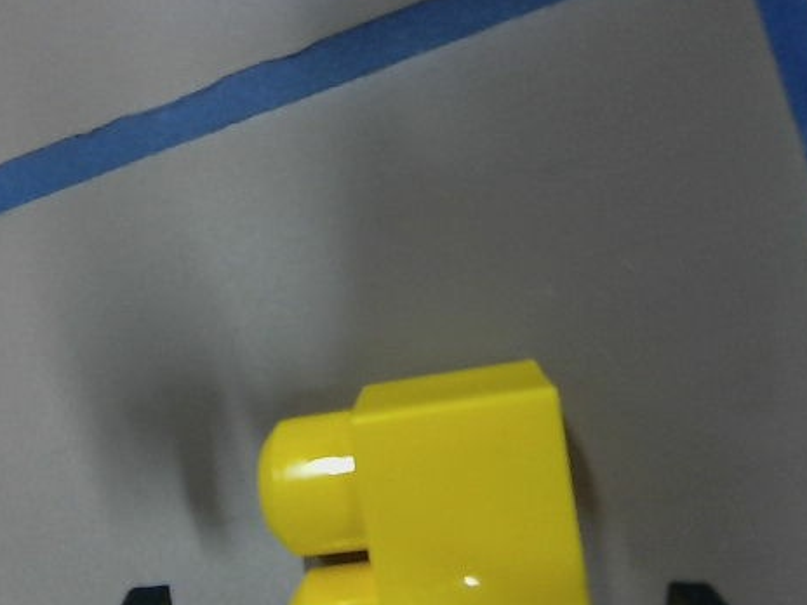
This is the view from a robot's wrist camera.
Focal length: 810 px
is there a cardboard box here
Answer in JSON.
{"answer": false}
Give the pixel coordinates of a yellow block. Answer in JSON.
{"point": [470, 551]}
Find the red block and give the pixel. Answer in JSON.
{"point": null}
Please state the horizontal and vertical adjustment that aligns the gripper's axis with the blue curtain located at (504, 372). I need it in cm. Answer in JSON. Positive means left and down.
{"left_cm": null, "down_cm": null}
